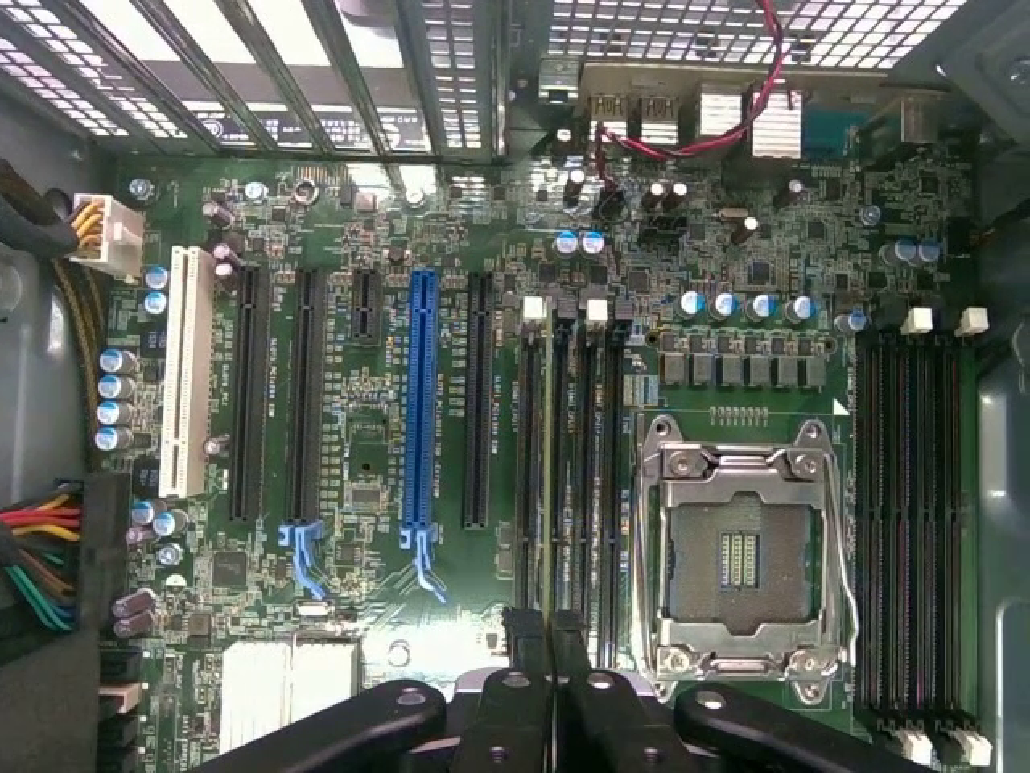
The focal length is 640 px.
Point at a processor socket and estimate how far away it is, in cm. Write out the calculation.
Position in the image: (742, 591)
Edges: (742, 676), (749, 444)
Apparent size = sqrt((749 - 742)^2 + (676 - 444)^2) = 232 px
Real size: about 8.3 cm
Distance from the camera = focal length * real size / apparent size = 640 * 8.3 / 232 = 22.9 cm
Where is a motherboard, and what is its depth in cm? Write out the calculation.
Position in the image: (646, 398)
Edges: (107, 465), (973, 455)
Apparent size = sqrt((973 - 107)^2 + (465 - 455)^2) = 866 px
Real size: about 32.1 cm
Distance from the camera = focal length * real size / apparent size = 640 * 32.1 / 866 = 23.7 cm
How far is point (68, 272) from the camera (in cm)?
21.3
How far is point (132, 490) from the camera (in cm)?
22.4
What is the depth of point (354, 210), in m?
0.235
